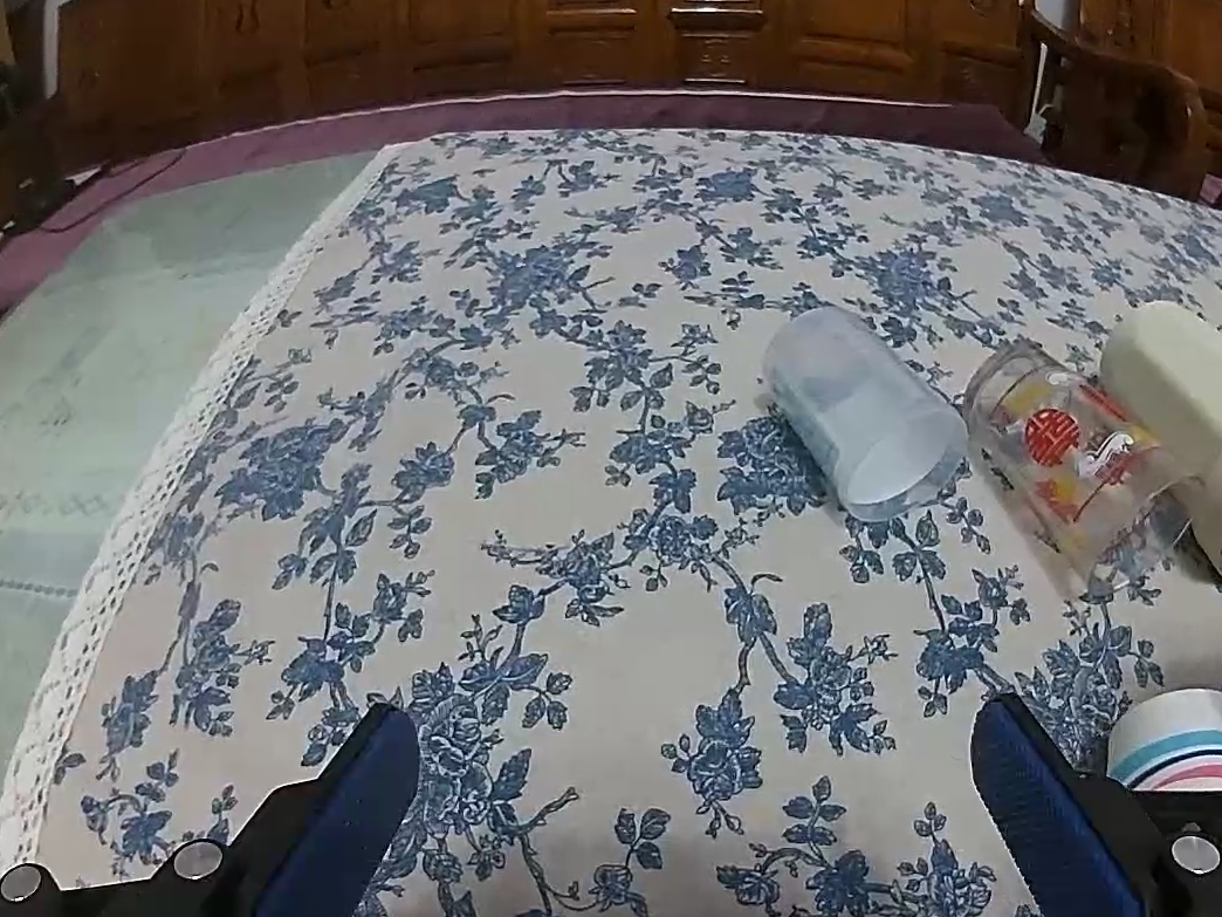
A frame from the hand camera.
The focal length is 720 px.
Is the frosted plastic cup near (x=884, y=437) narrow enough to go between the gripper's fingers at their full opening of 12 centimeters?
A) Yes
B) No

A) Yes

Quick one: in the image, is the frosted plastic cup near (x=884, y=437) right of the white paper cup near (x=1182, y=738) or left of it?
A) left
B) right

A) left

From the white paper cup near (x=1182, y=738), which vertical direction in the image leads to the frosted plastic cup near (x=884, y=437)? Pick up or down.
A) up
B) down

A) up

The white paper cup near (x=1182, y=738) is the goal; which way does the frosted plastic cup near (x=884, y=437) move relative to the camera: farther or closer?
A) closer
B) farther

A) closer

